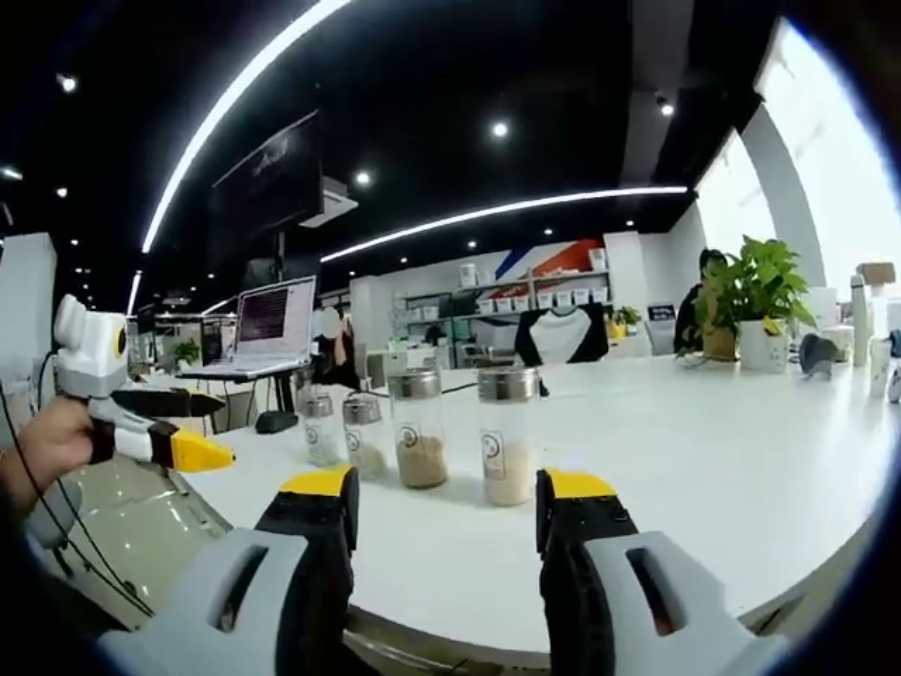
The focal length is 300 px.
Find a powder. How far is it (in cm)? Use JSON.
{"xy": [420, 458], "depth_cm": 28.2}
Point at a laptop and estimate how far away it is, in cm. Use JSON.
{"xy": [273, 334], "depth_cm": 80.5}
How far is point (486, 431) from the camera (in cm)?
24.7
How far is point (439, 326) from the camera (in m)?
5.655
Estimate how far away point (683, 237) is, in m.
3.468
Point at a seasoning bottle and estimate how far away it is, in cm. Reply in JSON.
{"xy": [361, 409], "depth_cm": 31.6}
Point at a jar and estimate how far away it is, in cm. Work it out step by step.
Pixel: (414, 387)
Edge pixels: (395, 430), (441, 426)
Apparent size = sqrt((441 - 395)^2 + (430 - 426)^2) = 46 px
Physical size ≈ 4.7 cm
Depth = focal length * physical size / apparent size = 300 * 4.7 / 46 = 30.7 cm
